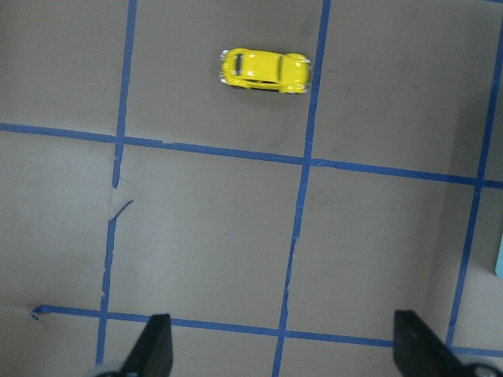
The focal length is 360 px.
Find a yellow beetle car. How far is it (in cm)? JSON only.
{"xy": [247, 68], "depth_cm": 44.4}
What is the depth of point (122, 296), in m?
0.495
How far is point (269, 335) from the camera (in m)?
0.507
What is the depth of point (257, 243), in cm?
49.4
